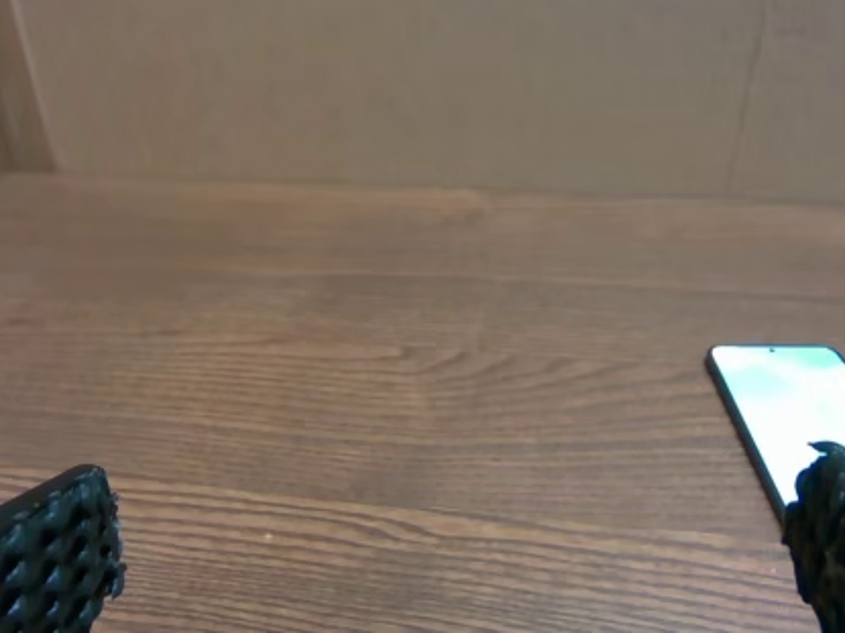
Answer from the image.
I need to center on the phone at x=799, y=401. Shift left or right?
right
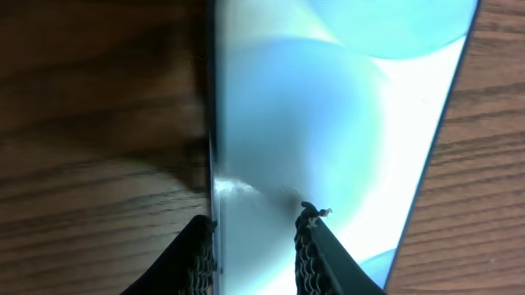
I need to center on the phone at x=339, y=36. Shift left or right?
right
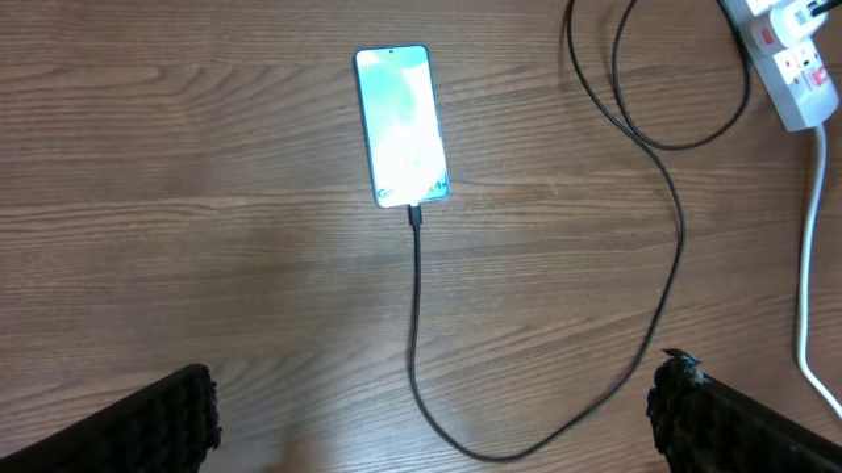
I need to center on the phone at x=411, y=179. Shift left or right?
left
